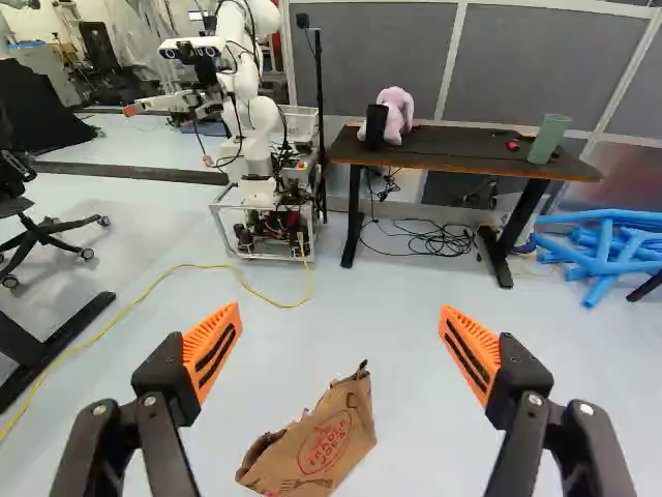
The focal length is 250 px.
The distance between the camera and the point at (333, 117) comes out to one hundred forty-eight centimetres.
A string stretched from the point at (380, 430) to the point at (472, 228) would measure one hundred forty-four centimetres.
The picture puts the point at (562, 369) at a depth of one hundred centimetres.
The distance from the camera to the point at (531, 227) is one hundred forty-one centimetres.
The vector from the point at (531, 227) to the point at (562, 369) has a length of seventy-eight centimetres.
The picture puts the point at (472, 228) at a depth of one hundred seventy-four centimetres.
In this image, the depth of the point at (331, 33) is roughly one hundred twenty-three centimetres.
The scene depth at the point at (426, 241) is one hundred sixty-four centimetres.
